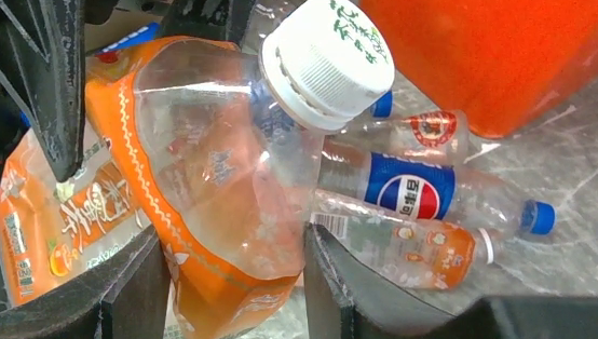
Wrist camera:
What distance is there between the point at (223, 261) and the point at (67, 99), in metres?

0.071 metres

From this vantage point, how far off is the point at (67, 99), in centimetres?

14.0 centimetres

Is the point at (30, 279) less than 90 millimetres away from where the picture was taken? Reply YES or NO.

NO

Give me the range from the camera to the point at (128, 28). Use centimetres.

52.1 centimetres

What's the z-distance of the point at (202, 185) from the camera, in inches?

4.9 inches

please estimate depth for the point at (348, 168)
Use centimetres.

42.4 centimetres

